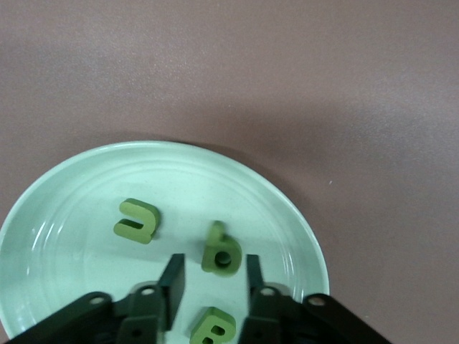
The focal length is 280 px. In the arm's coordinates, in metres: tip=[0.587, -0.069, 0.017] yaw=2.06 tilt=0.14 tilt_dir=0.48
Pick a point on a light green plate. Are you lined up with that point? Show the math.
Light green plate: pixel (62, 254)
Going straight down, the gripper lands at: (215, 269)
Offset right in the image ≈ -0.100 m
Offset up in the image ≈ 0.009 m
Image right, in the arm's axes = (cos(yaw), sin(yaw)) = (cos(2.06), sin(2.06)) = (-0.470, 0.883)
Image up, in the arm's axes = (-sin(yaw), cos(yaw)) = (-0.883, -0.470)
Move = offset right · image right + offset up · image up = -0.100 · (-0.470, 0.883) + 0.009 · (-0.883, -0.470) = (0.039, -0.093) m
Goal = tip + move = (0.587, -0.069) + (0.039, -0.093) = (0.626, -0.162) m
Length of the move = √(0.039² + (-0.093)²) = 0.101 m
Lined up (within 0.02 m)? 0.101 ≥ 0.02, so no
